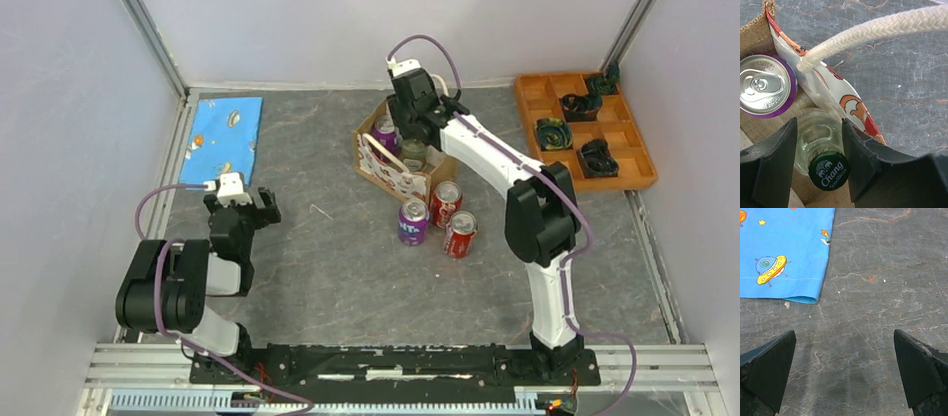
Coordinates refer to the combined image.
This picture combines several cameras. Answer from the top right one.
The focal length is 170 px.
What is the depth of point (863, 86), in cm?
28.5
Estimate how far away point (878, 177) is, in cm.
6.0
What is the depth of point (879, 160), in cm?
6.0
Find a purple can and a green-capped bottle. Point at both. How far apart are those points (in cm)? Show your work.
Purple can: at (761, 84), depth: about 15.2 cm
Green-capped bottle: at (828, 170), depth: about 10.7 cm
Offset in the image plane: about 8.3 cm
Depth offset = 15.2 - 10.7 = 4.5 cm
Straight-line distance = sqrt(offset in the image plane^2 + depth offset^2) = sqrt(8.3^2 + 4.5^2) = 9.4 cm
